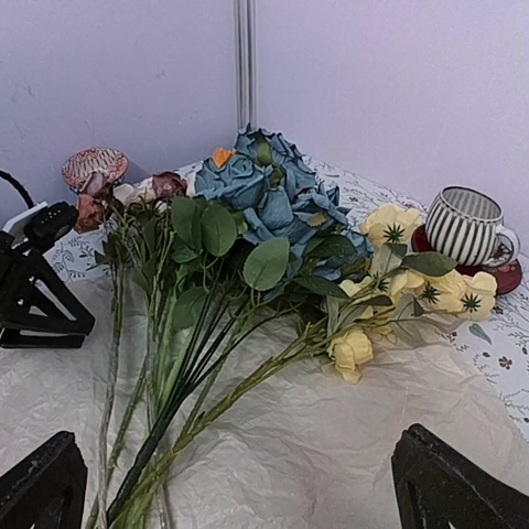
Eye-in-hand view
Input: Which vertical rule-of-thirds line is the mug farther from: left or right?
Output: left
Input: To get closer to the mug, which way should the gripper slide sideways in the camera's view, left or right?
Output: right
